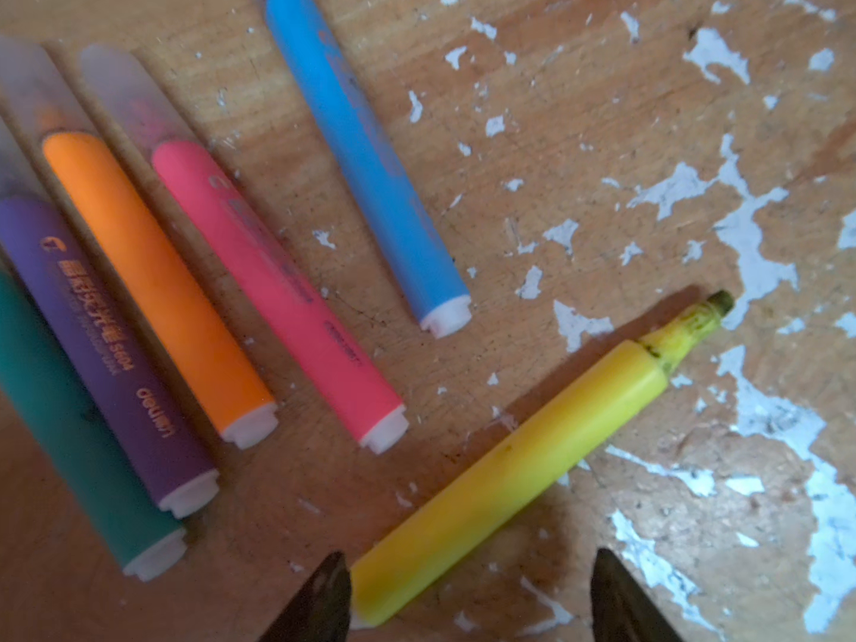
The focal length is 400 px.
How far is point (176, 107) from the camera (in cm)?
12.6
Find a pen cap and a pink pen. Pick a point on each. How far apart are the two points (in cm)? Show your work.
Pen cap: pixel (120, 83), depth: about 12.2 cm
Pink pen: pixel (358, 393), depth: about 10.4 cm
Difference across the image: about 11.6 cm
Depth difference = 12.2 - 10.4 = 1.8 cm
Total distance = sqrt(difference across the image^2 + depth difference^2) = sqrt(11.6^2 + 1.8^2) = 11.7 cm
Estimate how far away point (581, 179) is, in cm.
11.3
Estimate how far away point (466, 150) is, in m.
0.116
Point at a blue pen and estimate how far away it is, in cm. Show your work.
Location: (390, 204)
Edge pixels: (343, 173), (392, 148)
Apparent size = sqrt((392 - 343)^2 + (173 - 148)^2) = 55 px
Physical size: about 1.4 cm
Distance from the camera = focal length * physical size / apparent size = 400 * 1.4 / 55 = 10.2 cm
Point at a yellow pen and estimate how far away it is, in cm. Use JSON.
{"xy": [621, 383], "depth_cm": 9.8}
